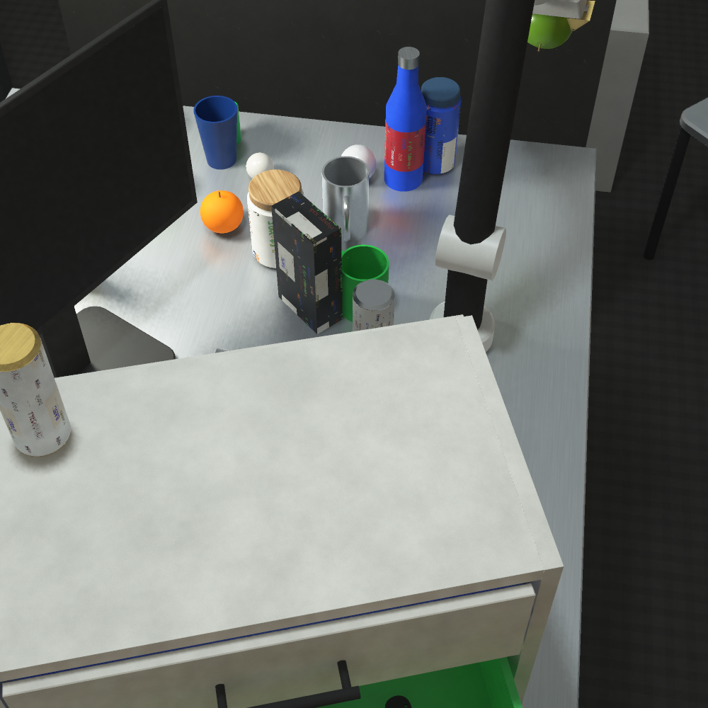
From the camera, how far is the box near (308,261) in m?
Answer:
about 1.40 metres
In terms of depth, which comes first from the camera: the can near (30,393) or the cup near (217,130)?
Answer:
the can
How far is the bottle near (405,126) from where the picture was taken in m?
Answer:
about 1.58 metres
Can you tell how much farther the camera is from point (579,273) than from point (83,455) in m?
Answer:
about 0.56 metres
